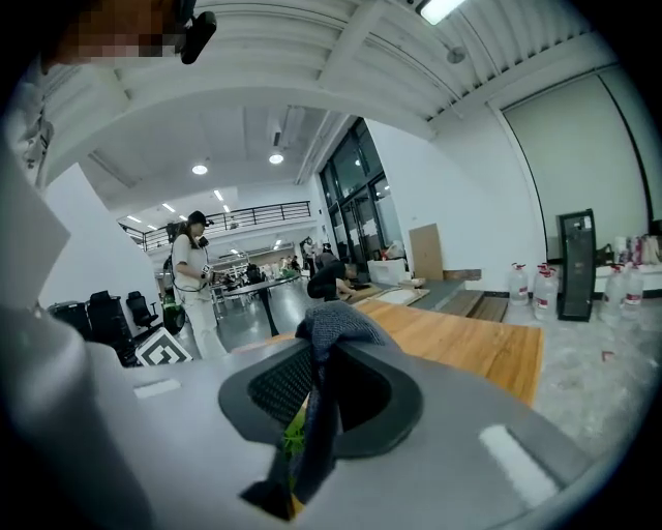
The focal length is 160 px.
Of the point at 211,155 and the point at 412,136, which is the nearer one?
the point at 412,136

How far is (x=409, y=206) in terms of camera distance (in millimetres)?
2807

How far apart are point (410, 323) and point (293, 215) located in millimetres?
6869

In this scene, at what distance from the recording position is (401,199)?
2922 millimetres

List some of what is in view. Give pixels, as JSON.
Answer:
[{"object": "dark grey cloth", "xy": [336, 323]}]

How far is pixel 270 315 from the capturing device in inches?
63.67

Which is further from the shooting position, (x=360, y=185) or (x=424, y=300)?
(x=360, y=185)

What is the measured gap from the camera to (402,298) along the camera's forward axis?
2.058m

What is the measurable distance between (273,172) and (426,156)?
6086 mm

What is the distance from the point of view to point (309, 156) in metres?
5.343

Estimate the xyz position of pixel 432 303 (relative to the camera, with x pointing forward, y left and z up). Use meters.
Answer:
(1.686, -1.291, -0.527)

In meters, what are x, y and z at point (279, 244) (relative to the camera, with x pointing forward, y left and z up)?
(7.156, 2.269, 0.764)

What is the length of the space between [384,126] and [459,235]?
9.055 feet

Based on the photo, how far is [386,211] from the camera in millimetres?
3790

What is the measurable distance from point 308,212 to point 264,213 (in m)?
1.997

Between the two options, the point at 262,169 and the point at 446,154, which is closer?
the point at 446,154

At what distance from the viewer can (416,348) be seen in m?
0.492

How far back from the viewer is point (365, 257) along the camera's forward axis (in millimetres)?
4811
